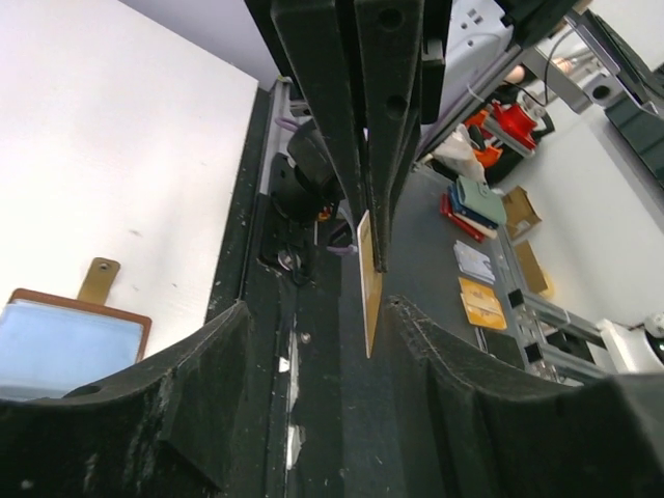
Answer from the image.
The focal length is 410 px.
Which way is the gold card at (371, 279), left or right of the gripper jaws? Right, judging by the image.
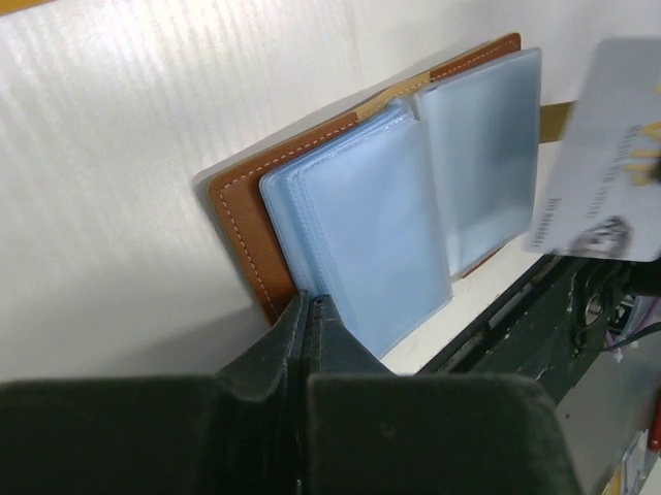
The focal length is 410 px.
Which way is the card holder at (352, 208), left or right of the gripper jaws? Right, judging by the image.
